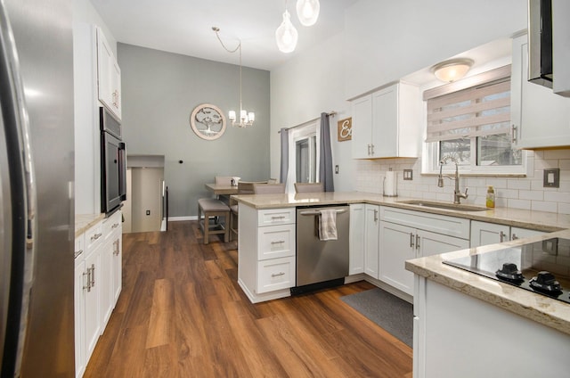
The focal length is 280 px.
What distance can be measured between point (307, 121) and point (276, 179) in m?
1.81

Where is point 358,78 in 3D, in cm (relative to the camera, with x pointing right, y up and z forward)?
(86, 129, 324)

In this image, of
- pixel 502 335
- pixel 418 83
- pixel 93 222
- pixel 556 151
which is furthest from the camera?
pixel 418 83

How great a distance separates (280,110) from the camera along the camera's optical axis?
6230mm

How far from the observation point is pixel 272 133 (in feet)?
22.1

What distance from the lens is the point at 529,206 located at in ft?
6.63

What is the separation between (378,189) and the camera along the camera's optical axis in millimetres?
3471

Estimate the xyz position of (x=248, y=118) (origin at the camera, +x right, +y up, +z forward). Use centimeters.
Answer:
(-66, 130, 504)

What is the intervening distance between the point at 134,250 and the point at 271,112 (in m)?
4.34

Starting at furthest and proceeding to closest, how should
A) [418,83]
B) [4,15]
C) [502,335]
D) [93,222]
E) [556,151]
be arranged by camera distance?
[418,83]
[556,151]
[93,222]
[502,335]
[4,15]

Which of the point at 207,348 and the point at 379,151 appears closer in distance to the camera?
the point at 207,348

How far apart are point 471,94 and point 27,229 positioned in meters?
3.05

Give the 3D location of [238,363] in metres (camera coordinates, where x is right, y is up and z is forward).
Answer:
(-0.28, -1.03, 1.63)

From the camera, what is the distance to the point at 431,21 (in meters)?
2.39

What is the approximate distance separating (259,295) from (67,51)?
84.1 inches

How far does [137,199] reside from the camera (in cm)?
543

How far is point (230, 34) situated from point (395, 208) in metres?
4.14

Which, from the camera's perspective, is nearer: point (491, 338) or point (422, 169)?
point (491, 338)

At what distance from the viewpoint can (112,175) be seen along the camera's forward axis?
6.73 feet

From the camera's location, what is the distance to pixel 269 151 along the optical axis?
6.84 metres

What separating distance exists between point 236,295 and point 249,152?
14.8 feet

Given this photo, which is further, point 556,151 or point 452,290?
point 556,151

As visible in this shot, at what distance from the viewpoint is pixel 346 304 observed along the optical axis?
2.34 meters
